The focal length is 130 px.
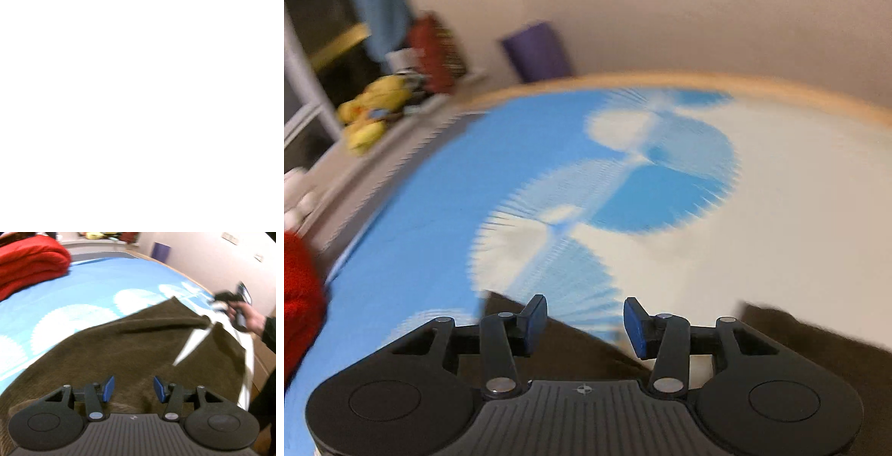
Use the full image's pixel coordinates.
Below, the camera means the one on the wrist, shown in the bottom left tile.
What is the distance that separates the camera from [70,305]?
38.1 centimetres

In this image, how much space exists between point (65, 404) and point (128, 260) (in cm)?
115.3

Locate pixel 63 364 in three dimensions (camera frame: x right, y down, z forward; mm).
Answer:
(-146, 35, 233)

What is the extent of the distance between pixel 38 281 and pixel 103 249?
34.75 inches

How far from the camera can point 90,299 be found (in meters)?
0.42

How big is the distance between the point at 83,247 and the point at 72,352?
3.708ft

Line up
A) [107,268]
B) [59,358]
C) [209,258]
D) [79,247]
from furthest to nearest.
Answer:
[209,258] → [79,247] → [107,268] → [59,358]

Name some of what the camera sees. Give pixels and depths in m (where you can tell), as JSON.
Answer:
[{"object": "folded red blanket", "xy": [29, 264]}, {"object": "dark brown corduroy pants", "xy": [130, 342], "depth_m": 0.318}]

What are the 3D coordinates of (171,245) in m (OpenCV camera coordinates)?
(0.435, -1.207, 1.127)

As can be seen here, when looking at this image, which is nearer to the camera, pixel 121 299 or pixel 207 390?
pixel 207 390

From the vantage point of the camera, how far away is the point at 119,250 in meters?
1.13

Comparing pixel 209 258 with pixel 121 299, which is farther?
pixel 209 258

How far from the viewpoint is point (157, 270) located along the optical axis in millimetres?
895

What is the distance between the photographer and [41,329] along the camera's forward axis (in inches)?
11.32

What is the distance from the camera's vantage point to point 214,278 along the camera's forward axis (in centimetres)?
102.7

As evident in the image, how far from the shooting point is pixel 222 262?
873mm

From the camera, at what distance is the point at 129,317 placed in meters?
0.38

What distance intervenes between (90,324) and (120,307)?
137 mm
